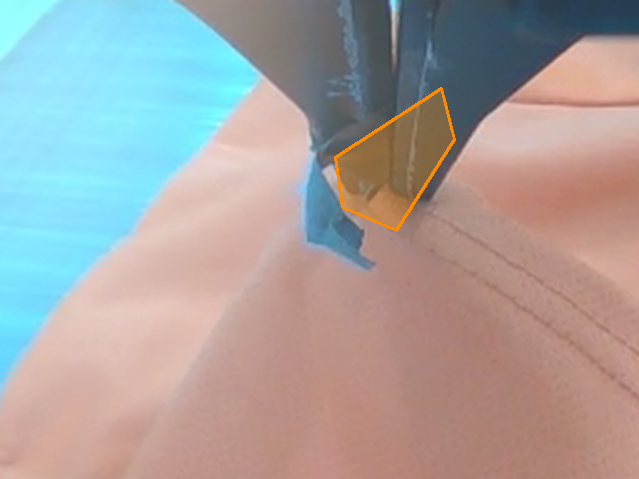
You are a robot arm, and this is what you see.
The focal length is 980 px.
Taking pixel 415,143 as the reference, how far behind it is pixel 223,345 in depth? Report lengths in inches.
approx. 3.2 inches
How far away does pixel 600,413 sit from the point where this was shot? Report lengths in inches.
approx. 6.5 inches
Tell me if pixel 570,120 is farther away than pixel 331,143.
yes
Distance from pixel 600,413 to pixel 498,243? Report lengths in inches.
approx. 1.4 inches
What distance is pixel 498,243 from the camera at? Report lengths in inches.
approx. 6.7 inches
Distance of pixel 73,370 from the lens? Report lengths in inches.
approx. 8.6 inches
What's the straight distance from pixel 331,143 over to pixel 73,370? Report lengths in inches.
approx. 4.8 inches
